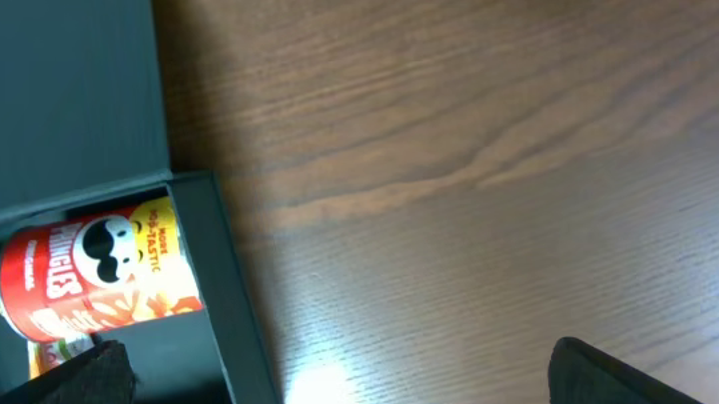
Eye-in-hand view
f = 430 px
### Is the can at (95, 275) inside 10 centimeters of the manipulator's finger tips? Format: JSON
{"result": false}

